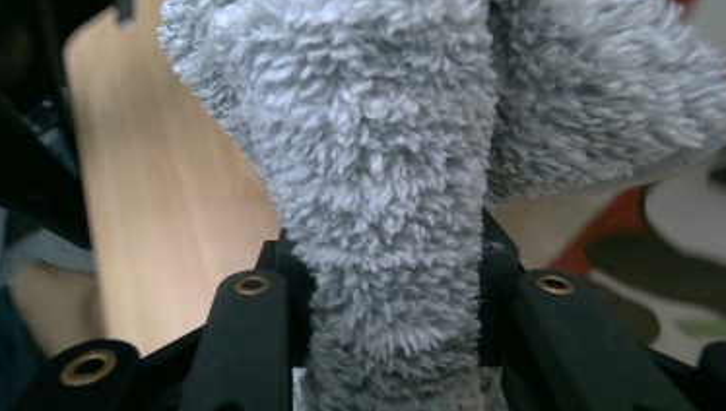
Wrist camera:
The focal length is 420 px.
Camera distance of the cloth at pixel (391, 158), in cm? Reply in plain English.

In camera coordinates, the cloth at pixel (391, 158) has a depth of 6.9 centimetres.

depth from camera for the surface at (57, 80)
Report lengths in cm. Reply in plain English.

From the lens, the surface at (57, 80) is about 32.2 centimetres away.

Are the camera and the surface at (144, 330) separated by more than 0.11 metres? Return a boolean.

true

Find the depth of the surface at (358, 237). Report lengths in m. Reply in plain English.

The camera is separated from the surface at (358, 237) by 0.071 metres.

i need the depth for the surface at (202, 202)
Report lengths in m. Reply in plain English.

In camera coordinates, the surface at (202, 202) has a depth of 0.281 metres.

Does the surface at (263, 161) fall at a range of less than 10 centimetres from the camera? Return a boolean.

true

